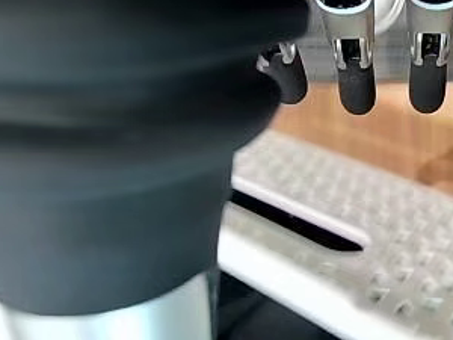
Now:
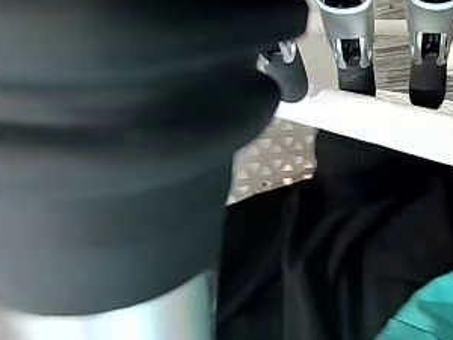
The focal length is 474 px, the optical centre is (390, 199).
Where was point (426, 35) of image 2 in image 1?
on the gripper
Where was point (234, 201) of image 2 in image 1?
hidden
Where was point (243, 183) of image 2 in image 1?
hidden
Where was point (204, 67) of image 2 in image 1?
on the gripper
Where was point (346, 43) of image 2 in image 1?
on the gripper
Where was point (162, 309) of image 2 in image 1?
on the gripper
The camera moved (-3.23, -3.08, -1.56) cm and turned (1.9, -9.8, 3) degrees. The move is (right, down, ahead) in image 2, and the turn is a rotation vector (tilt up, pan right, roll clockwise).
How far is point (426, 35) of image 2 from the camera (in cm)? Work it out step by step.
Match in image 1: it moves with the camera, so can't triangulate
Depth ≈ 16.5 cm
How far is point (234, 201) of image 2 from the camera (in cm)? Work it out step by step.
Match in image 1: hidden, so can't triangulate
Depth ≈ 30.4 cm
